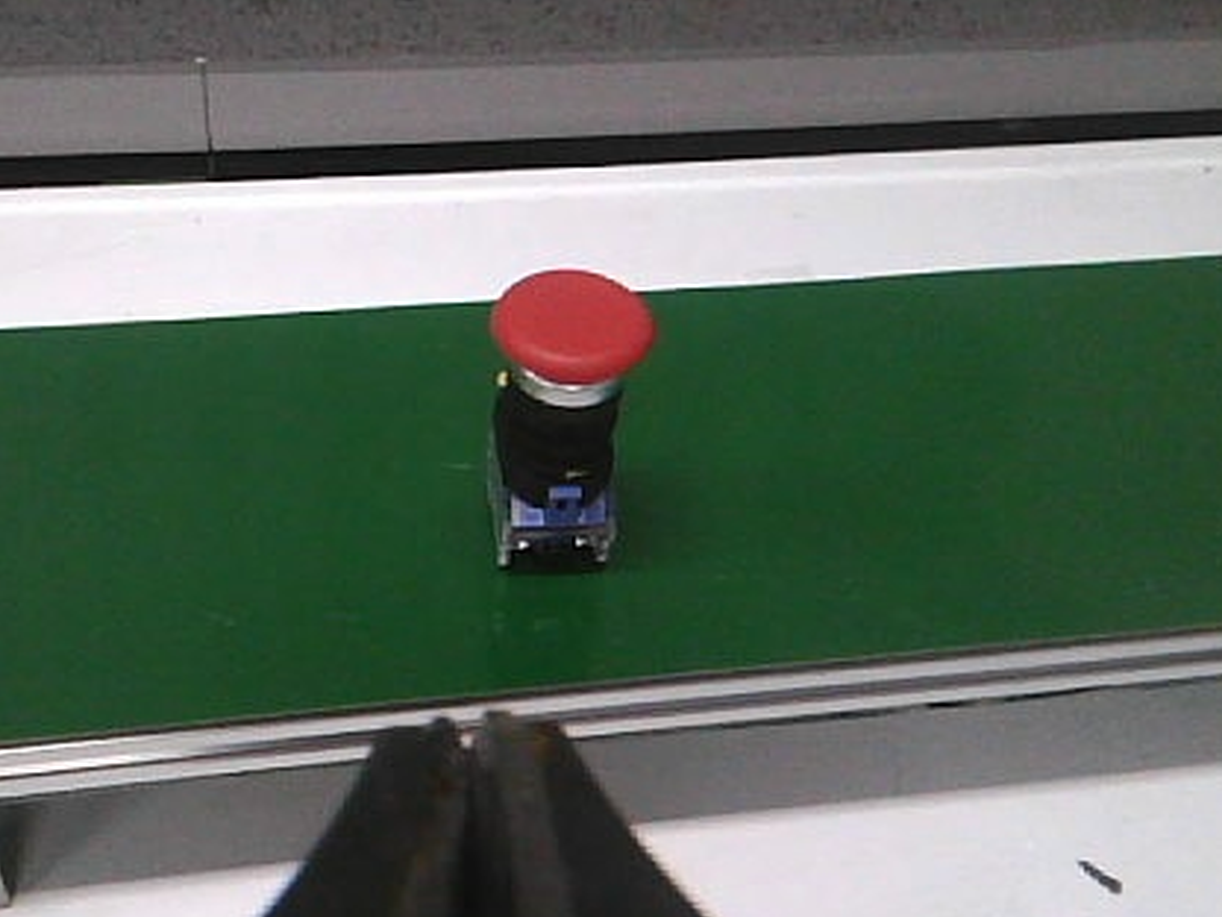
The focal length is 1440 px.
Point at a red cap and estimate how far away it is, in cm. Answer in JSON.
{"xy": [571, 327], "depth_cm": 32.6}
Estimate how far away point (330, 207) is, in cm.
59.2
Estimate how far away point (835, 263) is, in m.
0.58
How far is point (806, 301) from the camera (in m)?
0.46
